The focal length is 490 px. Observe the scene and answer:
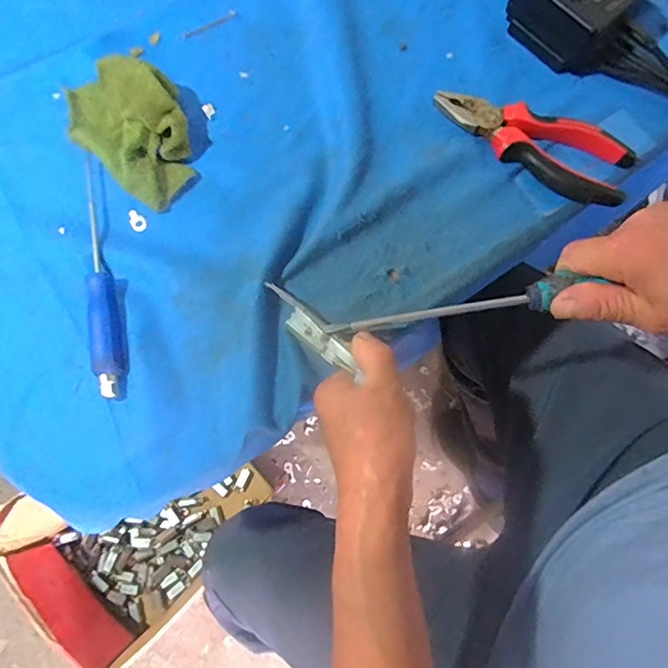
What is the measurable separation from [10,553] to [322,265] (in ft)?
2.484

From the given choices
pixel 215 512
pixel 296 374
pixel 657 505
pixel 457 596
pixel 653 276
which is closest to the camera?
pixel 653 276

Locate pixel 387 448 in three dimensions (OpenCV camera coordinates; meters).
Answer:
(0.032, 0.068, 0.289)

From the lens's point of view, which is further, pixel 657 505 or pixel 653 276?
pixel 657 505

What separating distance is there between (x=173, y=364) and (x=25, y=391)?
0.108 metres

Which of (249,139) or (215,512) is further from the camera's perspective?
(215,512)

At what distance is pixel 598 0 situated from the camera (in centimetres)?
36.3

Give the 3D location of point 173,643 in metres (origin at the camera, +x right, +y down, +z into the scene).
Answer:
(-0.285, 0.550, 0.872)

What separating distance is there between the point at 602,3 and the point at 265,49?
26.3 cm

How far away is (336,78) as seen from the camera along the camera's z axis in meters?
0.403

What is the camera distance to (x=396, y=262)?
368 millimetres

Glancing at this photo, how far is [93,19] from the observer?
0.429m

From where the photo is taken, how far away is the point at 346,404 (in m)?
0.310

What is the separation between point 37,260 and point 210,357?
15.9 centimetres

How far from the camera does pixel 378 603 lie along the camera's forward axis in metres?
0.254

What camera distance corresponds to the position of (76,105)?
0.404 meters

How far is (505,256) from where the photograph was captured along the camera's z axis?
1.218ft

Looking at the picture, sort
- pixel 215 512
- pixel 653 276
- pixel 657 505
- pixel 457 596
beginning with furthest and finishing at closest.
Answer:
1. pixel 215 512
2. pixel 457 596
3. pixel 657 505
4. pixel 653 276

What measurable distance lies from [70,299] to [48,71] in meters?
0.209

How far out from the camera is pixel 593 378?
1.533 ft

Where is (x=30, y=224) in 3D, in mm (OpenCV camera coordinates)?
(-236, -85, 382)

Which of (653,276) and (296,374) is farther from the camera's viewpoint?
(296,374)

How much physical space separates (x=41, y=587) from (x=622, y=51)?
100.2 cm
